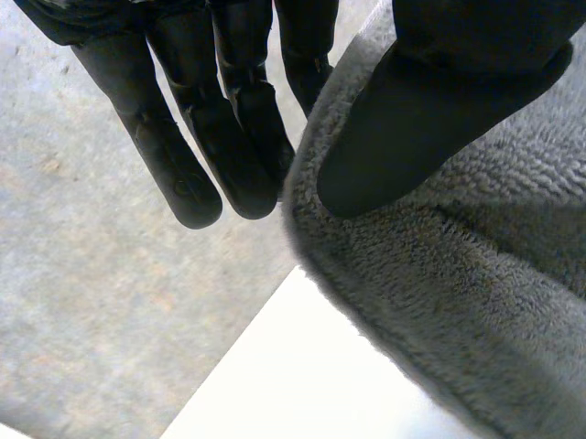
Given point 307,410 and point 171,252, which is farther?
point 171,252

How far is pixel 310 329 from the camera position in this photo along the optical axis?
0.532 meters

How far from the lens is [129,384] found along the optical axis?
1.925ft

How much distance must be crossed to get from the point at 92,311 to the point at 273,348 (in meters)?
0.288

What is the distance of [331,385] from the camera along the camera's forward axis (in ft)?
1.406

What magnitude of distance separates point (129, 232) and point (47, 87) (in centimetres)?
24.1

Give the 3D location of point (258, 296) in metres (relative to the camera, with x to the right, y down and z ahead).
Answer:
(-0.066, 0.140, 0.676)

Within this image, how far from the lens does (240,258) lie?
25.88 inches

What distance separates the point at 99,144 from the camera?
550 millimetres

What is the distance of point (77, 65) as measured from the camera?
0.532 m

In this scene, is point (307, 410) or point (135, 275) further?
point (135, 275)

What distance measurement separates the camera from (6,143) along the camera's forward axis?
19.76 inches

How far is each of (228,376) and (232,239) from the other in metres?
0.233

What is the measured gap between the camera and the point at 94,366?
1.848ft

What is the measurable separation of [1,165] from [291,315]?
47.9cm

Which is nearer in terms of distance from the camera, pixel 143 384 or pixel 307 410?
pixel 307 410

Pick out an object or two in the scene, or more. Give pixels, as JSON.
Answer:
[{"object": "towel", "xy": [477, 274]}]

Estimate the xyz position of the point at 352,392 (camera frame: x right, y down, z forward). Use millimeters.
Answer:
(65, 191, 400)
